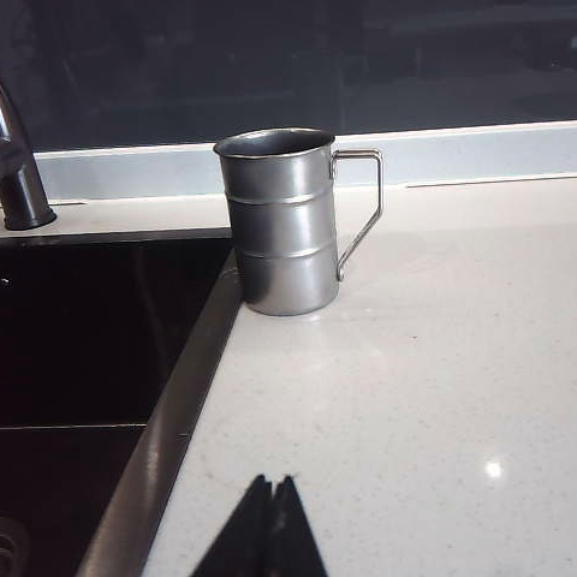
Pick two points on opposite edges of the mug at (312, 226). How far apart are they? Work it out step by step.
Physical size ~ 11.9 cm
Endpoints: (292, 128), (328, 303)
Apparent size = sqrt((328 - 292)**2 + (303 - 128)**2) = 179 px
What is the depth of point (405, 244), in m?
0.451
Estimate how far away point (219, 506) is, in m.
0.223
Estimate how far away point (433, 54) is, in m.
0.555
